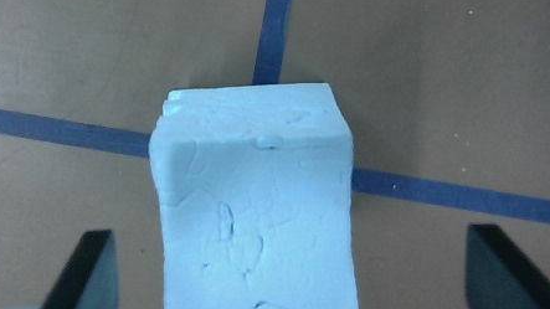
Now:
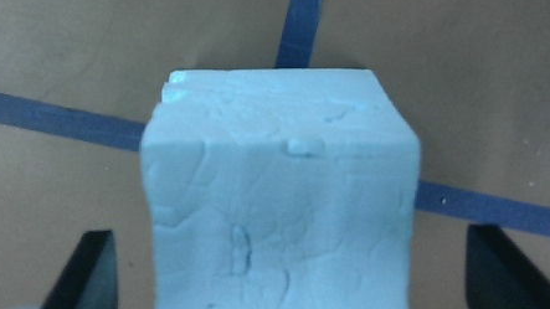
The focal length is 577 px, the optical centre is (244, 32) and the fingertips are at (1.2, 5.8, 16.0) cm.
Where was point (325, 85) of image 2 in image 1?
[290, 96]
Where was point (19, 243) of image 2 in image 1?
[50, 237]
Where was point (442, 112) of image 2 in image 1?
[387, 114]
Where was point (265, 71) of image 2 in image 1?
[243, 87]
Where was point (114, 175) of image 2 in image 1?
[126, 177]
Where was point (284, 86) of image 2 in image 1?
[258, 98]
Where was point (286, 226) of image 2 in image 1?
[258, 202]
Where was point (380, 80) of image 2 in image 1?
[334, 90]
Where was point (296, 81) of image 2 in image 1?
[267, 94]
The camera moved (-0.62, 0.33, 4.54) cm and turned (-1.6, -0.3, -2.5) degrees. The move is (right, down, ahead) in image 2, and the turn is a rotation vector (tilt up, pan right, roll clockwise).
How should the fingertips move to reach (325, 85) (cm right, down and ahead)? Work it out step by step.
Match in image 1: (290, 96)
Lens distortion: small
Corrected for the turn = (290, 96) rotated by (1.6, 0.3, 2.5) degrees = (290, 82)
Disparity in x = 290 - 325 = -35 px
Pixels from centre = 290 - 244 = 46 px
Depth = (focal length * move right - pixels from centre * move ahead) / disparity = (577 * (-0.62) - 46 * 4.54) / (-35) = (-357.74 - 208.84) / (-35) = -566.58 / (-35) = 16.2 cm
Right of the camera = (x - centre x) * depth / focal length = (325 - 244) * 16.2 / 577 = 2.3 cm
Down from the camera = (y - centre y) * depth / focal length = (85 - 32) * 16.2 / 577 = 1.5 cm
Offset = (right, down, depth) - fingertips = (2.3, 1.5, 16.2) - (1.2, 5.8, 16.0) = (1.1, -4.3, 0.2) cm
Is that point where the fingertips would close? no
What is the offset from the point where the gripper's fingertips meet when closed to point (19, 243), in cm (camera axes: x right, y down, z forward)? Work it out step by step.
Match in image 1: (50, 237)
Lens distortion: small
Corrected for the turn = (50, 237) rotated by (1.6, 0.3, 2.5) degrees = (47, 210)
Disparity in y = 210 - 243 = -33 px
Pixels from centre = 210 - 32 = 178 px
Depth = (focal length * move down - pixels from centre * move ahead) / disparity = (577 * 0.33 - 178 * 4.54) / (-33) = (190.41 - 808.12) / (-33) = -617.71 / (-33) = 18.7 cm
Right of the camera = (x - centre x) * depth / focal length = (19 - 244) * 18.7 / 577 = -7.3 cm
Down from the camera = (y - centre y) * depth / focal length = (243 - 32) * 18.7 / 577 = 6.8 cm
Offset = (right, down, depth) - fingertips = (-7.3, 6.8, 18.7) - (1.2, 5.8, 16.0) = (-8.5, 1.0, 2.7) cm
Is that point where the fingertips would close? no
